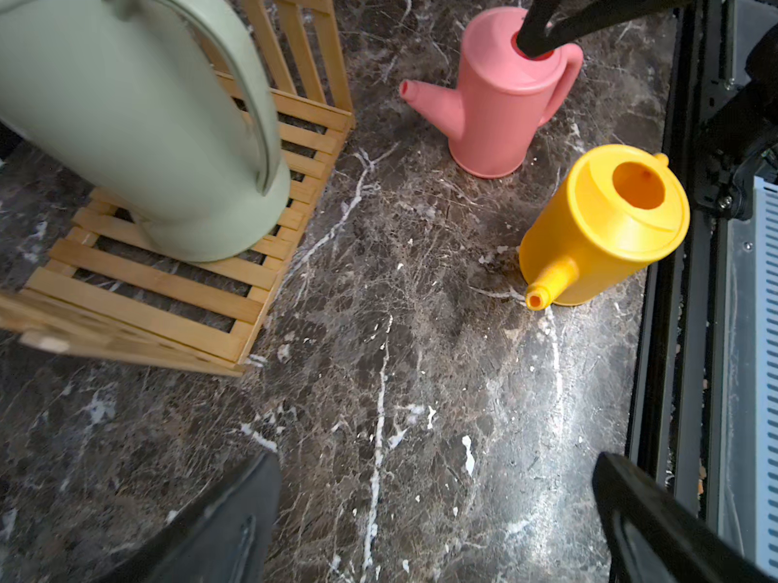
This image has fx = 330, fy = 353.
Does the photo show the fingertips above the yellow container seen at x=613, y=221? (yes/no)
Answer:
No.
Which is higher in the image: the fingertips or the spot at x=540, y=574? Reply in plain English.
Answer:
In the image, the fingertips appear higher than the spot at x=540, y=574.
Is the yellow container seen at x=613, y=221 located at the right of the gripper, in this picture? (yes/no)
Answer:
Yes.
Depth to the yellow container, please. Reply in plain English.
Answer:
That's 23 cm.
